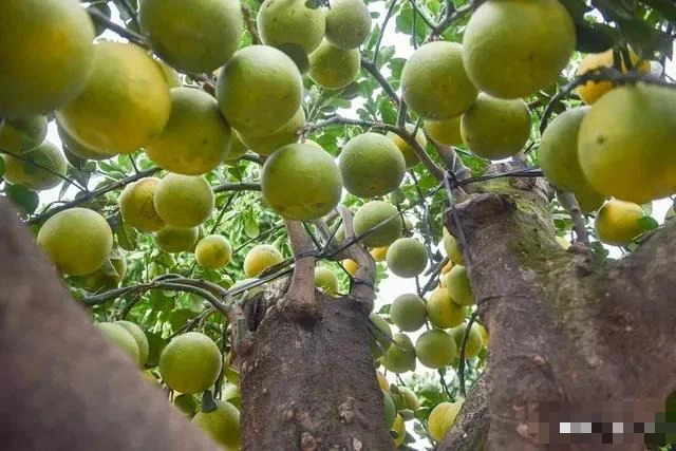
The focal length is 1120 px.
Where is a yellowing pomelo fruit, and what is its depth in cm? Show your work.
Pixel: (119, 100)
Endpoints: (92, 147), (146, 53)
Size in pixels = sqrt((146 - 92)^2 + (147 - 53)^2) = 108 px
Actual size ≈ 13.6 cm
Depth = focal length * actual size / size in pixels = 1120 * 13.6 / 108 = 141.0 cm
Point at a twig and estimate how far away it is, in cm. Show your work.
Pixel: (91, 195)
Endpoints: (25, 223), (158, 168)
Size in pixels = sqrt((158 - 25)^2 + (223 - 168)^2) = 144 px
Actual size ≈ 25.5 cm
Depth = focal length * actual size / size in pixels = 1120 * 25.5 / 144 = 198.3 cm
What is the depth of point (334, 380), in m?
1.860
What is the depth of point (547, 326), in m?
1.548
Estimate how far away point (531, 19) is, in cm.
139.9
